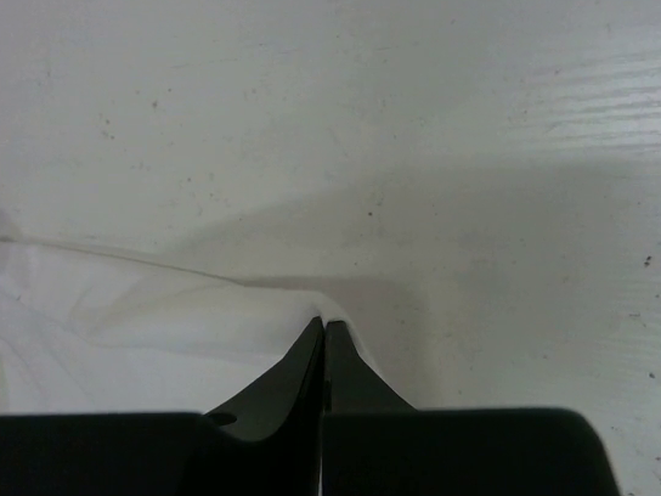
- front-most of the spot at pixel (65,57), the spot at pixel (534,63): the spot at pixel (534,63)
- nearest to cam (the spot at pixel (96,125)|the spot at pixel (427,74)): the spot at pixel (427,74)
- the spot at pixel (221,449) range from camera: 4 centimeters
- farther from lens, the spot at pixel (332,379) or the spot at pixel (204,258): the spot at pixel (204,258)
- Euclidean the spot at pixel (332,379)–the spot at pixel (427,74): 13 centimeters
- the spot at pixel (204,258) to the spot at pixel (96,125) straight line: 11 centimeters
